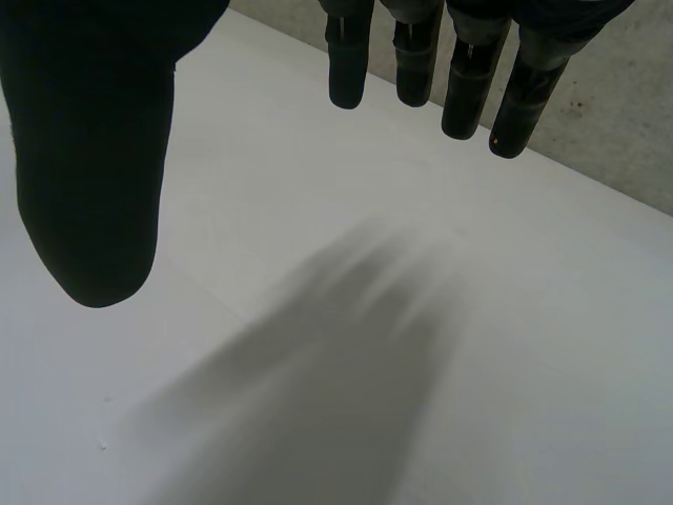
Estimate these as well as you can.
[INFO] farther item, the surface at column 599, row 489 vs the surface at column 575, row 335: The surface at column 575, row 335.
[INFO] extra depth of the surface at column 257, row 96 over the surface at column 247, row 304: 234 mm.
[INFO] dist the surface at column 244, row 185 to the surface at column 370, row 463: 202 mm.
[INFO] further back: the surface at column 578, row 80 or the surface at column 244, row 185: The surface at column 578, row 80.
[INFO] the surface at column 370, row 463 z distance from camera: 175 mm.
